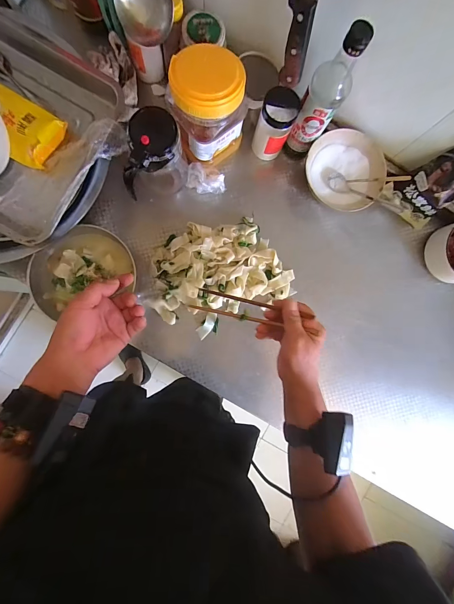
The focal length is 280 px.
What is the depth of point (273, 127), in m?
0.50
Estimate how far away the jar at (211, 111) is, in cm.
48.8
